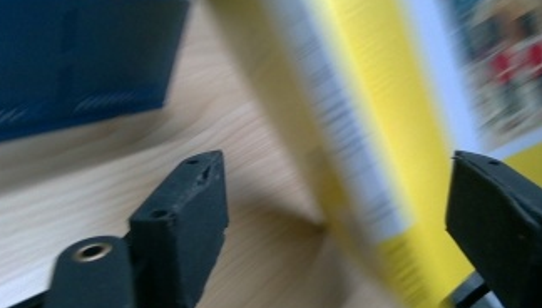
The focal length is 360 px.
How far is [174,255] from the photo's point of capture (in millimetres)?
69

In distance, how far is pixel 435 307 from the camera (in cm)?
15.6

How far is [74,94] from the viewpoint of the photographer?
246mm

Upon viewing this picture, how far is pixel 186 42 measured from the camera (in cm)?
43.2

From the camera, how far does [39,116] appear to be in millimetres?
237

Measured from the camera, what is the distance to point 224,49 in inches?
18.06

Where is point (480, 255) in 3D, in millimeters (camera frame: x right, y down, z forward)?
(49, 24, 81)

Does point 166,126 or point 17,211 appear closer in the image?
point 17,211

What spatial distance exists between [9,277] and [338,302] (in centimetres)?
17.7

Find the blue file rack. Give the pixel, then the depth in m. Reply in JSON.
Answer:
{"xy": [51, 47], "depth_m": 0.214}

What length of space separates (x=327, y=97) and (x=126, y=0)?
0.157m

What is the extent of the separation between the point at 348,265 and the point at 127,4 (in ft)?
0.740

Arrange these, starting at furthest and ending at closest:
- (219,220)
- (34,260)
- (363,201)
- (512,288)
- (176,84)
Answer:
(176,84)
(34,260)
(363,201)
(219,220)
(512,288)

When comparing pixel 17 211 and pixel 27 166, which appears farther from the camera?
pixel 27 166

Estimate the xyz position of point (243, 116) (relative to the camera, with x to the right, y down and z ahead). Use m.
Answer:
(-0.026, -0.037, 0.358)

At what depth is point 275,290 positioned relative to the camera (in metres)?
0.221

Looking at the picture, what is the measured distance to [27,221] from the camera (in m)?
0.197
